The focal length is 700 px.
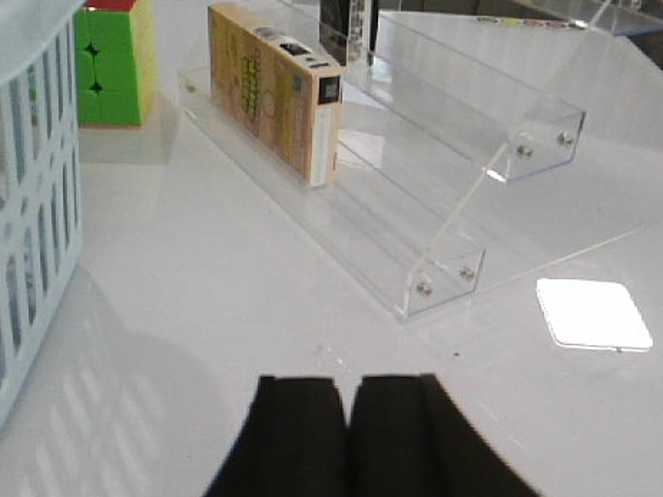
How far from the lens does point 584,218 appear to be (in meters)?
0.486

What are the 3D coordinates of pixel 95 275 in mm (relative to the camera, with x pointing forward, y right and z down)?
(396, -132, 15)

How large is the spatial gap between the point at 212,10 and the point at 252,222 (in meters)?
0.185

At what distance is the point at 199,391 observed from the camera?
332 millimetres

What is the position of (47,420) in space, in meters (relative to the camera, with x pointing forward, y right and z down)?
(0.311, -0.124, 0.075)

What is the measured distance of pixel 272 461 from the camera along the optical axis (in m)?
0.088

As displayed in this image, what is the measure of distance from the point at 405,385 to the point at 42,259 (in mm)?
260

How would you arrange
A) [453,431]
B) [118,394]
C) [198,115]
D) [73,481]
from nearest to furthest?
[453,431] → [73,481] → [118,394] → [198,115]

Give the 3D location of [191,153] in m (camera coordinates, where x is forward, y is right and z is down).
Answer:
(0.521, -0.104, -0.070)

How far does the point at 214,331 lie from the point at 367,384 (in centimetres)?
26.8

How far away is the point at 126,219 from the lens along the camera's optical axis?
44.4 centimetres

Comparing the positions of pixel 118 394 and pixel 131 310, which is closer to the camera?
pixel 118 394

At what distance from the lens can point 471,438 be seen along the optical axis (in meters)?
0.092

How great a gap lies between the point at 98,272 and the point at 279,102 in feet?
0.555

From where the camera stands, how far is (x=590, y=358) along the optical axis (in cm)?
36.9

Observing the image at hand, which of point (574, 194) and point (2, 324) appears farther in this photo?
point (574, 194)

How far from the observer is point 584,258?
444 millimetres

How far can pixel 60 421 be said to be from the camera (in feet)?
1.022

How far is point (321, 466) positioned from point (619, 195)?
480 mm

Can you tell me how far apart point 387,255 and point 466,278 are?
0.050 m

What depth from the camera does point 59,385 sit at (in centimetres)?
32.8

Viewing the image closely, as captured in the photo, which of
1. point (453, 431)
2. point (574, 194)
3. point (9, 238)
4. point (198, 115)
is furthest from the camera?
point (198, 115)

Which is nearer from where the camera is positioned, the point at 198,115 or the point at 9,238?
the point at 9,238
